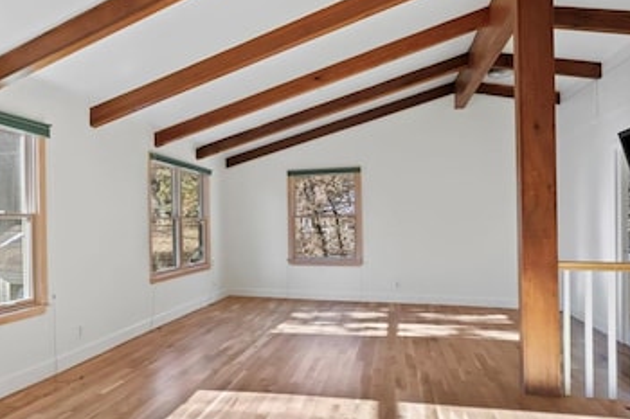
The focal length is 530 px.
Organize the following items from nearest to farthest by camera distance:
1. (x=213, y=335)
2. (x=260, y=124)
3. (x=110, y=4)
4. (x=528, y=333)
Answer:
(x=110, y=4), (x=528, y=333), (x=213, y=335), (x=260, y=124)

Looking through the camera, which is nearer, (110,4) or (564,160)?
(110,4)

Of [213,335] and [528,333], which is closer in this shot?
[528,333]

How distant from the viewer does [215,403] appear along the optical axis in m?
3.38

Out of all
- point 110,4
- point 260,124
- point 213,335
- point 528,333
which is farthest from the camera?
point 260,124

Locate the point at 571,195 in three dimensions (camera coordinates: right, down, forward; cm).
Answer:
(299, -16, 696)

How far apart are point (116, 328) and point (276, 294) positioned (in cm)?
347

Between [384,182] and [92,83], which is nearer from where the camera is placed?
[92,83]

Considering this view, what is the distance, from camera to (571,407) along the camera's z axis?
360 cm

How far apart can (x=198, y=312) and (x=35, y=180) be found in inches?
135

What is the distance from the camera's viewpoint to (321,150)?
800cm

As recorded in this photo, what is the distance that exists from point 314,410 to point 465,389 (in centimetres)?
119

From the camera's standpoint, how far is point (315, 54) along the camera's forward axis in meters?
4.99

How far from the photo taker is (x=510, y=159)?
767cm

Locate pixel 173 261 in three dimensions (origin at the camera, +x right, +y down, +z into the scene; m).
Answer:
(-1.80, 0.66, 6.51)

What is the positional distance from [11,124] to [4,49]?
55cm

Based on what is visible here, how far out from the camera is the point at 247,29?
3.97 m

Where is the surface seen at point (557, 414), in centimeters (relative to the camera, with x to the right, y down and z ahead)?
(143, 124, 347)

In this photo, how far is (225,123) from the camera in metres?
6.04

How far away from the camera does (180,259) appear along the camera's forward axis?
670cm

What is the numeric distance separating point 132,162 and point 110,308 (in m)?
1.51

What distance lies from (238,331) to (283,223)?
8.95ft

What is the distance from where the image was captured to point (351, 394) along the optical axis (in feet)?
12.1
